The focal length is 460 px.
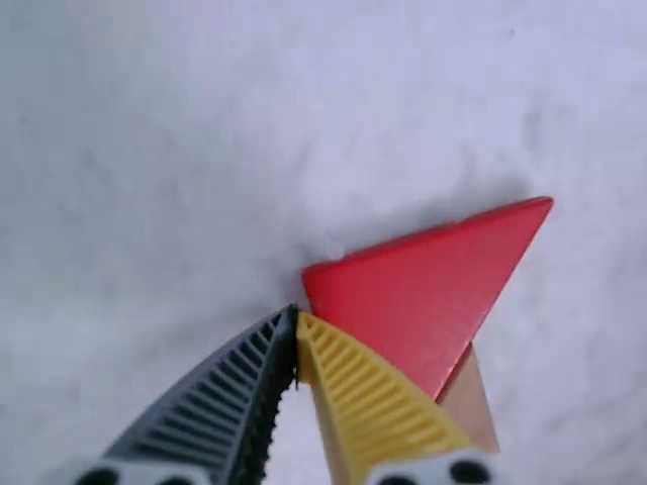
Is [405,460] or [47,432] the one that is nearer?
[405,460]

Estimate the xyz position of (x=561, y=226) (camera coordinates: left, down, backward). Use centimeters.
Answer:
(-6.6, -0.5, -12.7)

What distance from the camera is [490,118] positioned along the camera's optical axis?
0.397ft

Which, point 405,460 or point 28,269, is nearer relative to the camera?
point 405,460

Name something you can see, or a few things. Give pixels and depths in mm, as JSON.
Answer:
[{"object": "red triangle", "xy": [424, 292], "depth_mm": 118}]

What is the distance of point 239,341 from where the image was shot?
0.106 meters

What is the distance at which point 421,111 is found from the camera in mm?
119

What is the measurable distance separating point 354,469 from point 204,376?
0.036 meters

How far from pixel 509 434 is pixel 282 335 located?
0.078m

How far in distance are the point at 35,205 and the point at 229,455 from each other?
0.271 ft

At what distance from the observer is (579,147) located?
124 millimetres

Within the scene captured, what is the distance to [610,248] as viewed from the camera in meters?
0.129

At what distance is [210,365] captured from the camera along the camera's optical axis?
99 mm

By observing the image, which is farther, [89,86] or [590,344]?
[590,344]

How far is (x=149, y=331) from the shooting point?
12.4cm

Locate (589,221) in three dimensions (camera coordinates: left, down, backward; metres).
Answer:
(-0.074, -0.006, -0.127)

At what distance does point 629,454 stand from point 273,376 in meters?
0.118

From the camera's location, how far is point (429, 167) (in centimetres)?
12.2
